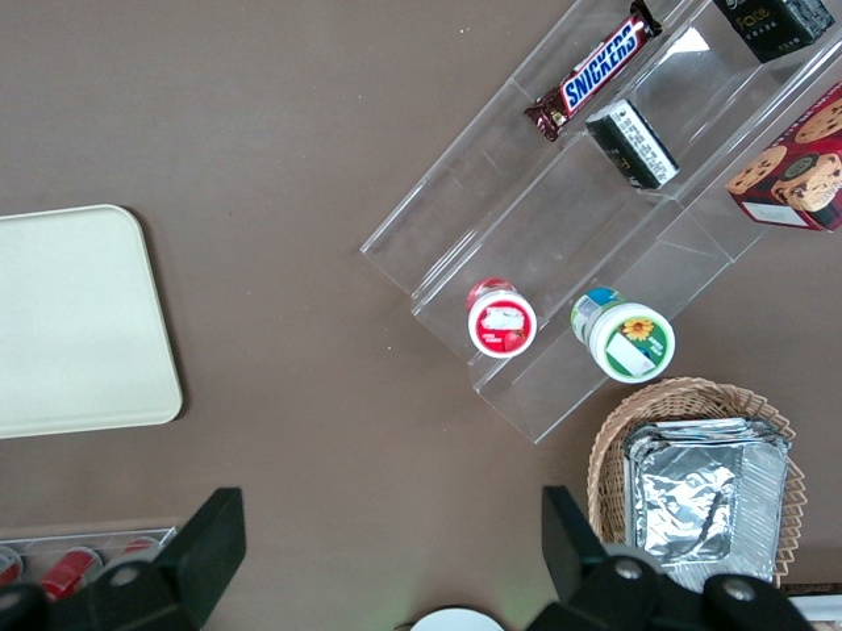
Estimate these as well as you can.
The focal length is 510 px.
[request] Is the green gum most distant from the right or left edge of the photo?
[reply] left
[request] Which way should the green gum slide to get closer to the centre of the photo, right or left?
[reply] left
